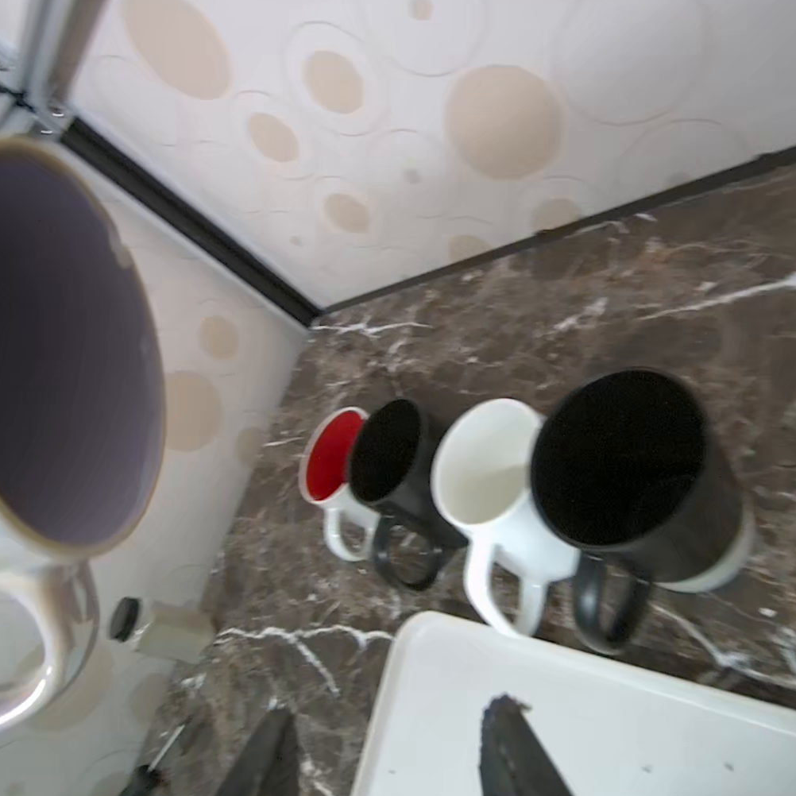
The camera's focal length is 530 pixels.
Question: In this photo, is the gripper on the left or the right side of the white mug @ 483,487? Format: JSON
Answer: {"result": "left"}

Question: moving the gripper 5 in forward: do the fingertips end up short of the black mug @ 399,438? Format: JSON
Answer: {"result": true}

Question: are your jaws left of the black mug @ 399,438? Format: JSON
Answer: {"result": true}

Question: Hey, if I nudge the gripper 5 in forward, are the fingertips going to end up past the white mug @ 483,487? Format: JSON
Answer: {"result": false}

